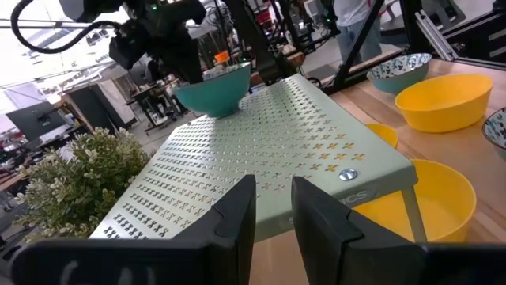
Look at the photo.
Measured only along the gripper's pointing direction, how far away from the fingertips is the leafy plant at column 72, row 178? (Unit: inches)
The leafy plant at column 72, row 178 is 7.1 in ahead.
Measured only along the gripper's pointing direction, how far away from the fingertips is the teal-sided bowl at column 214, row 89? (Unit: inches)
The teal-sided bowl at column 214, row 89 is 8.5 in ahead.
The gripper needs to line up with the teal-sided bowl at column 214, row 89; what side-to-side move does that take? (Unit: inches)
Best guess: 2.4 in to the left.
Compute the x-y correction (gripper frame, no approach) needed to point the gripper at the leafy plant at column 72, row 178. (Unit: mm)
You'd move 236 mm to the left and 90 mm down.
